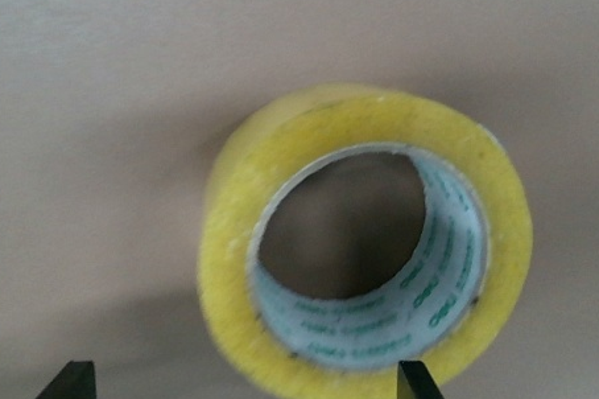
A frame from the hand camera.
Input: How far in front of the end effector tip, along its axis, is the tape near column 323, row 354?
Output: Roughly 0.9 centimeters.
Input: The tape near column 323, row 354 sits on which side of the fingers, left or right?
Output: Right.
